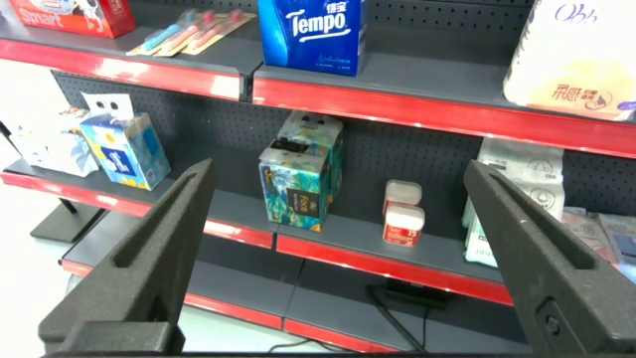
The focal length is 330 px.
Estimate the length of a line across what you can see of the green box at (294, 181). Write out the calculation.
Real span ≈ 19.3 cm
Edge pixels: (294, 143), (294, 226)
Apparent span = 226 - 143 = 83 px
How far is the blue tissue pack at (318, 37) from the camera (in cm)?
50.5
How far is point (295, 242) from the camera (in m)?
0.742
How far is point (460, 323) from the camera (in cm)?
96.1
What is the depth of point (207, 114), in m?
0.926
